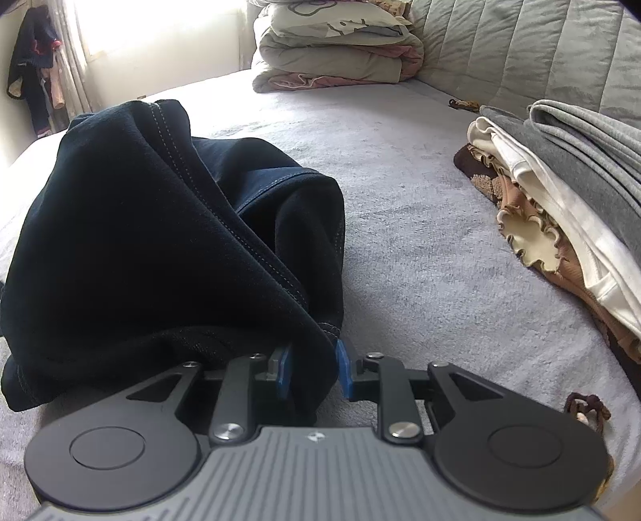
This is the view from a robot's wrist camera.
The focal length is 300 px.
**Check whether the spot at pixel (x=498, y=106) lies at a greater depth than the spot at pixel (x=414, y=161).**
Yes.

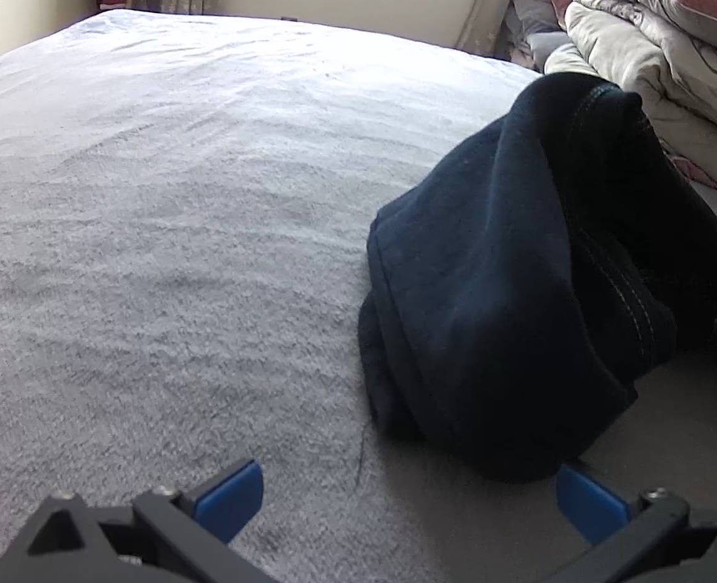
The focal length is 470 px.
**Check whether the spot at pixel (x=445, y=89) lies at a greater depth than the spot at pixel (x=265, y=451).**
Yes.

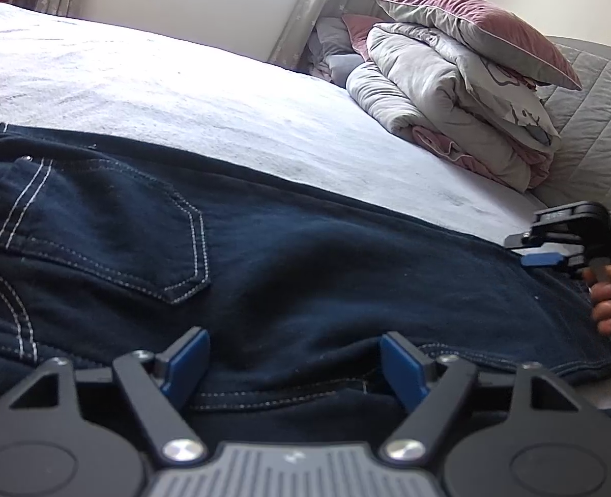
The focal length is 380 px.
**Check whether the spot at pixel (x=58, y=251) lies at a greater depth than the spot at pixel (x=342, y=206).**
No.

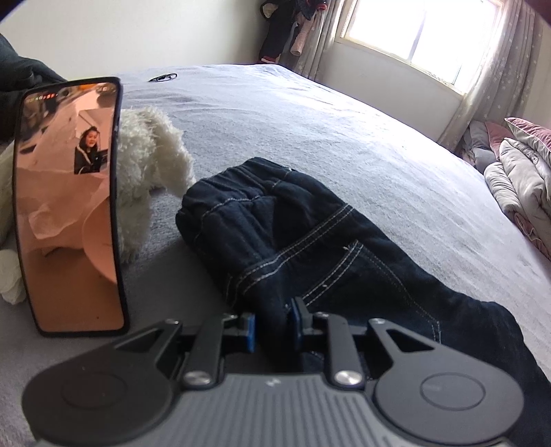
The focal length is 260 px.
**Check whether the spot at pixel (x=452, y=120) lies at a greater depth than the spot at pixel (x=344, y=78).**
No.

